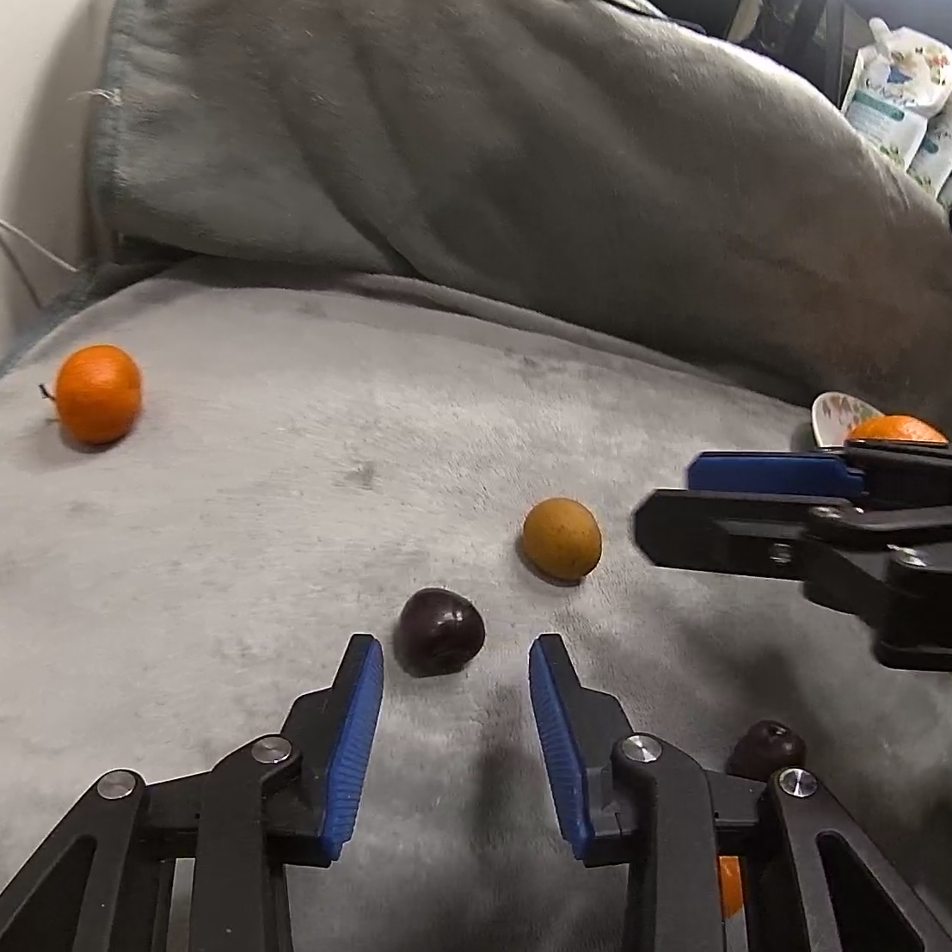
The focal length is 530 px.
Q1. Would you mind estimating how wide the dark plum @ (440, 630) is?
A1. about 25 mm

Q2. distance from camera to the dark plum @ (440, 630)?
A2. about 135 mm

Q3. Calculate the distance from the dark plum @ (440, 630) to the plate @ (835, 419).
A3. about 288 mm

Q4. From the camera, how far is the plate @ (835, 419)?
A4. about 264 mm

